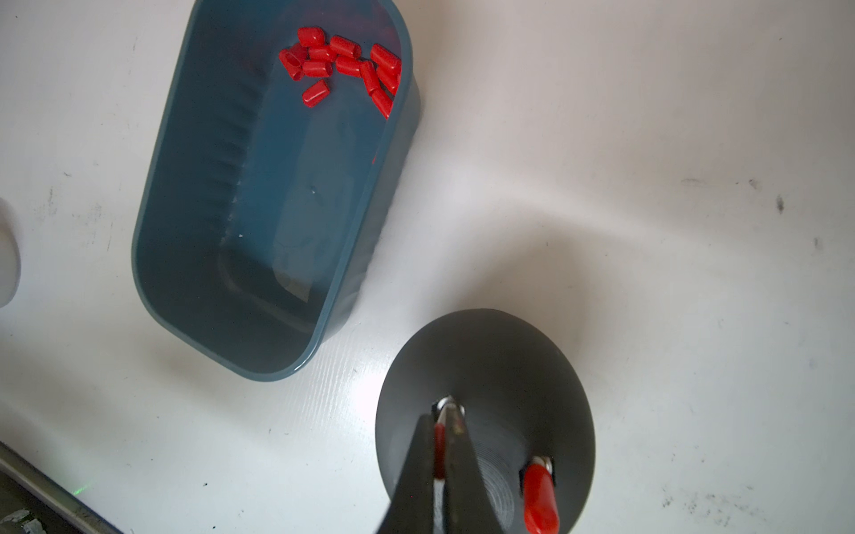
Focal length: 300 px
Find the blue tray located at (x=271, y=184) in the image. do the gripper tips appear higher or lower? lower
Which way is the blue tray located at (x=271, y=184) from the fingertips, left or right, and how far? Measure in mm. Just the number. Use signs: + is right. -150
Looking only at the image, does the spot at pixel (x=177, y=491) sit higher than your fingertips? no
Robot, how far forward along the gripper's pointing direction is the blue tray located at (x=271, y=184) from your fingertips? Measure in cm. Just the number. 20.8
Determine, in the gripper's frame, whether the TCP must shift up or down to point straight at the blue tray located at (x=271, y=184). up
